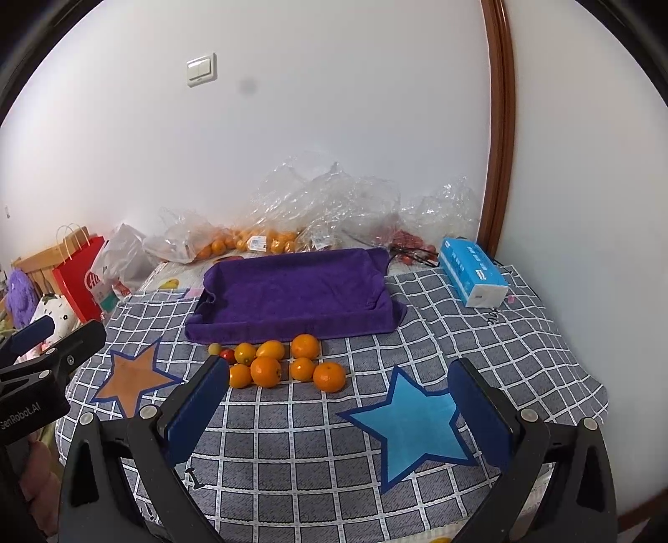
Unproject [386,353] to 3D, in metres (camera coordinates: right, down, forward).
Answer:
(0.069, 0.099, 0.359)

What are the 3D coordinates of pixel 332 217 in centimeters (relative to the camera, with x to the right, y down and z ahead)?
(-1.4, -15.1, 56.1)

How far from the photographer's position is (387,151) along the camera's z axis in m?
0.59

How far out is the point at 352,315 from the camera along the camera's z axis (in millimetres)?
380

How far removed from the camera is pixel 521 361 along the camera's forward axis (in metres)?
0.31

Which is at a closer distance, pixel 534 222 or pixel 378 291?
pixel 378 291

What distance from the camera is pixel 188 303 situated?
0.46m

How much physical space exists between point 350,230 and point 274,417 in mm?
418

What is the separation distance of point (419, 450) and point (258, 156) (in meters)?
0.69

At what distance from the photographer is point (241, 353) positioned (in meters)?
0.34

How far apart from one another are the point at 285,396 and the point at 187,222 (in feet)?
1.44

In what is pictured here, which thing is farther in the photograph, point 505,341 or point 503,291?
point 503,291

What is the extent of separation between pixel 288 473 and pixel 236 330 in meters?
0.22

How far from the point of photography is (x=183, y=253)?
555 mm

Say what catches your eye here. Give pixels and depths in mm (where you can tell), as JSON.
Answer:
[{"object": "blue tissue box", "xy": [474, 272], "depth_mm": 414}, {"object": "blue star", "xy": [411, 422], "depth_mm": 267}, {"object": "small red tomato", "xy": [228, 355]}, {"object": "grey checked cloth", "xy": [317, 439], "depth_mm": 254}, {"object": "purple towel-lined tray", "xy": [292, 288], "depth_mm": 489}]

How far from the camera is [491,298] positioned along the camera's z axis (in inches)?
16.10

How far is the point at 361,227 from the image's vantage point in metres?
0.55

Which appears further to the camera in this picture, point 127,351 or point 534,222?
point 534,222
